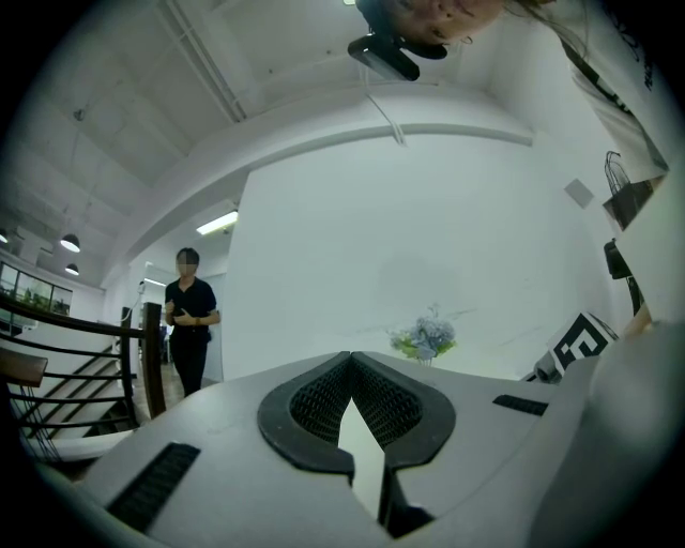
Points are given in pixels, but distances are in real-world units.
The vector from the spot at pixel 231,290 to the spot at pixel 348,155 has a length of 94.4cm.
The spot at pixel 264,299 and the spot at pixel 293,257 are 21.3cm apart.
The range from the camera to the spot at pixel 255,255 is 70.8cm.
